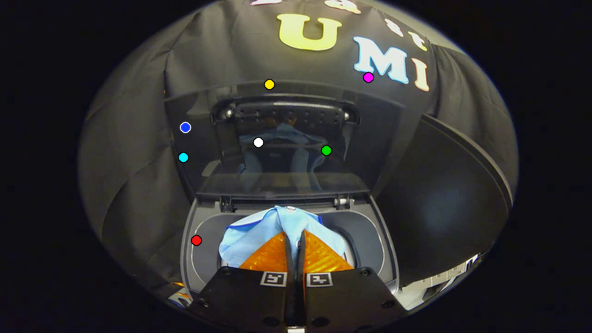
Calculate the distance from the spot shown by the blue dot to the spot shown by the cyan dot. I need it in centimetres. 7.1
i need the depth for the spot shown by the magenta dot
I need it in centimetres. 55.5
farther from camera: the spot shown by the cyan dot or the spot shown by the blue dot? spot shown by the cyan dot
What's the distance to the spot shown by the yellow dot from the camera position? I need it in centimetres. 16.1
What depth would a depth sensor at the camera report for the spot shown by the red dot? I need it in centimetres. 19.4
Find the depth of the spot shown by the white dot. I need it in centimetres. 21.9
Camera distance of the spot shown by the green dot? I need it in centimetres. 24.1
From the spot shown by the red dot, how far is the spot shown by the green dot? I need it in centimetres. 29.0
